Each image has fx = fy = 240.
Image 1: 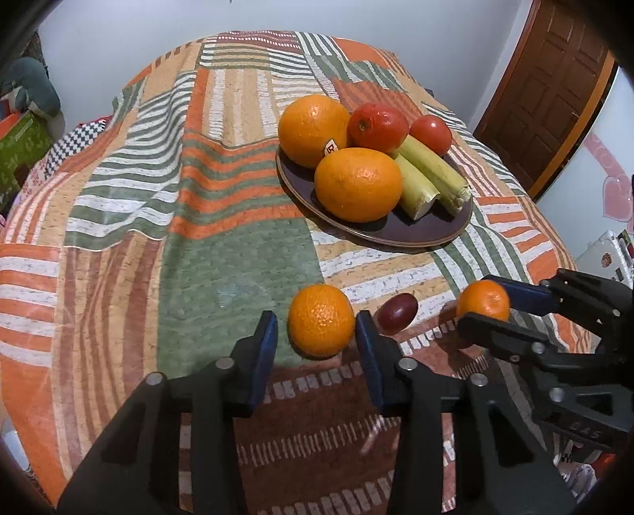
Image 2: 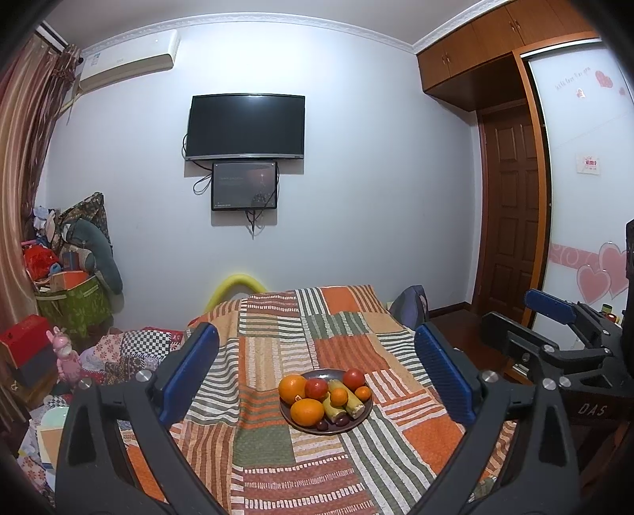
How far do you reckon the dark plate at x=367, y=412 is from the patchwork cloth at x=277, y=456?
19.2 centimeters.

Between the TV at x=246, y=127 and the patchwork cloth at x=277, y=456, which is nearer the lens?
The patchwork cloth.

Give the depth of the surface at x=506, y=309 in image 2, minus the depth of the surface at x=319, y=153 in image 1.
150.3 centimeters.

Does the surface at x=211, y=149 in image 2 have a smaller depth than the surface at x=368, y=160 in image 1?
No.

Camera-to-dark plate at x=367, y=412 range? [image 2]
39.9 centimeters.

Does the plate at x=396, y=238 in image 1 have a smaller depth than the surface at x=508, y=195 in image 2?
Yes.

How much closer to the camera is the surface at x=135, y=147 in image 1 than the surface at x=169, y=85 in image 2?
90.6 centimeters.

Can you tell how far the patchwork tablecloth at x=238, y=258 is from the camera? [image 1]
15.4 centimeters.

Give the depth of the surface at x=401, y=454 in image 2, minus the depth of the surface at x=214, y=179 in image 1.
9.4 centimeters.

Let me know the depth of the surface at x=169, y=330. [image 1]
11.7 centimeters.

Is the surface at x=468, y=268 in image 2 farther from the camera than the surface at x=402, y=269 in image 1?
Yes.

